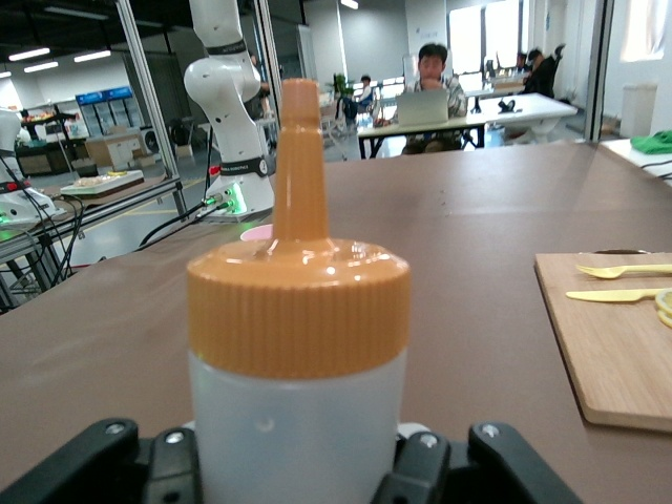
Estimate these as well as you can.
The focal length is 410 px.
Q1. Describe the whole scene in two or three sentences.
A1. A gripper holds a squeeze bottle with an orange nozzle cap above a brown table, with a wooden board and yellow utensils off to the right. Behind the table, a white robot arm stands near metal framing. Further back is a bright, open workspace where people sit at desks.

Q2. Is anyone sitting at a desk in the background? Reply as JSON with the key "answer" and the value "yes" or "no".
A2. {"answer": "yes"}

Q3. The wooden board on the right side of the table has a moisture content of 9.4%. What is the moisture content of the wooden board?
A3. The wooden board has a moisture content of 9.4%.

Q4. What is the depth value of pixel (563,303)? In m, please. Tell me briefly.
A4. It's about 0.486 meters away.

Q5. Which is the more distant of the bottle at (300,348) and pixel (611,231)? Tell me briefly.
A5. Looks like pixel (611,231).

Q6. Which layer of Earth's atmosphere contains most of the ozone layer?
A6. The stratosphere

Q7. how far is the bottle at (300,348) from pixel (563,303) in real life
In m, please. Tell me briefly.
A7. Somewhere around 0.499 meters.

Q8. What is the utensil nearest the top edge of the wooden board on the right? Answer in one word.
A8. Fork

